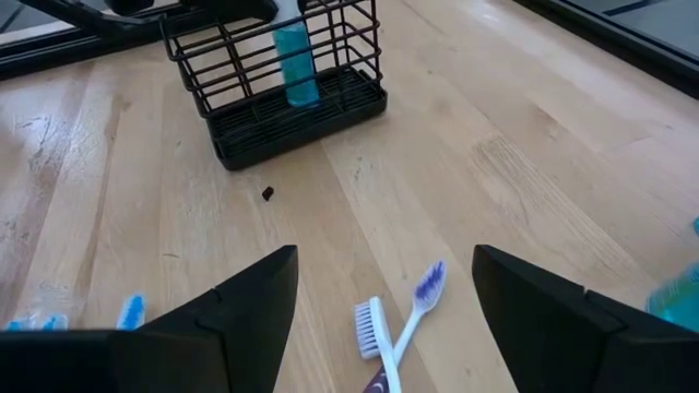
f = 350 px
would 0.03 m of forward travel leave the gripper short of the toothbrush at 369,317 -> Yep
The gripper should point straight at the toothbrush at 369,317. How far must it move in each in-plane direction? -> Needs 0.000 m to the left and 0.076 m down to point at the toothbrush at 369,317.
